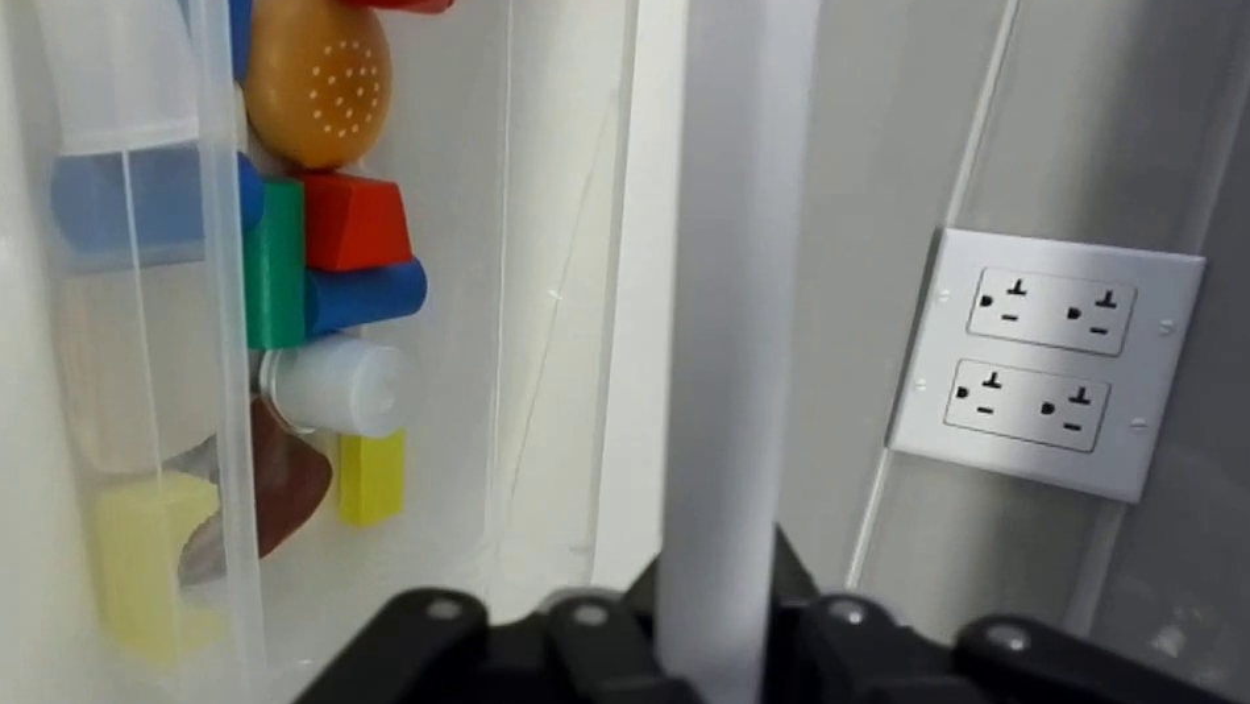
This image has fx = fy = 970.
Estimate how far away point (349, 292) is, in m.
0.39
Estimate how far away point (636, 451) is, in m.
0.56
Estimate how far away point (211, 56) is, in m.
0.32
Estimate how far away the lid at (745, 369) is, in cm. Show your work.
True size ≈ 1.4 cm
Edge pixels: (671, 364), (790, 373)
Size in pixels = √((790 - 671)² + (373 - 364)²) = 119 px
Depth = focal length × true size / size in pixels = 970 × 1.4 / 119 = 11.4 cm
